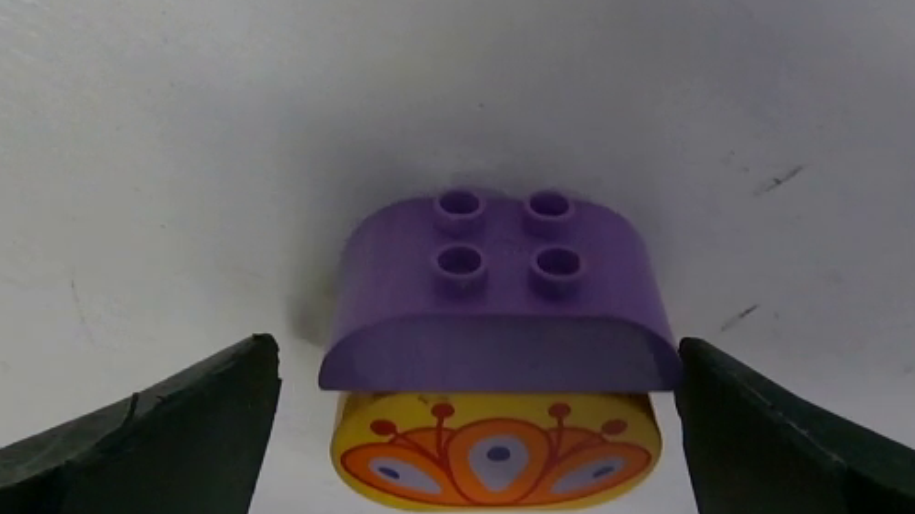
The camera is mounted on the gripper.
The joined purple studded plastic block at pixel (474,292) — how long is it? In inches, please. 2.2
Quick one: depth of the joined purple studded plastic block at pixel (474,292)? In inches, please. 4.6
